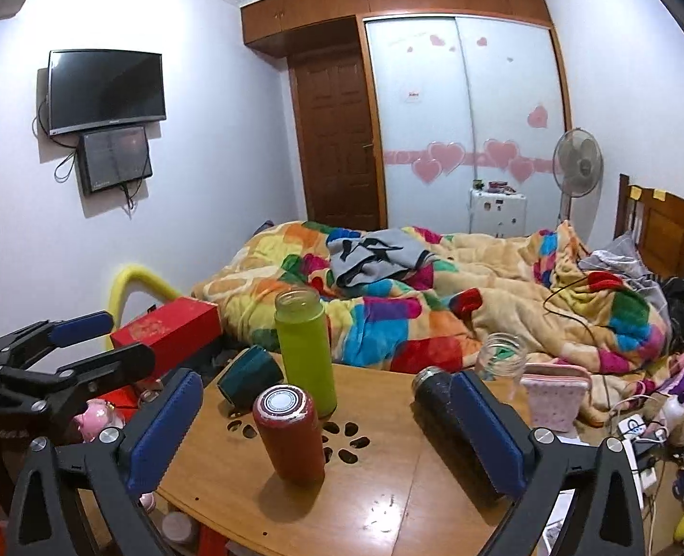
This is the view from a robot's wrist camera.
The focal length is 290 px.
1. How far into the scene is the point at 418,70, counting from the camera? (in feet) Leave out the unit.
5.8
2. What is the depth value of the point at 432,165? (in feet) Leave out the unit.
6.7
3. Depth of the point at 165,273 from the viewer? (in feet) Leave out the unit.
4.8
4. which one is more distant the point at 480,239 or the point at 241,84
point at 241,84
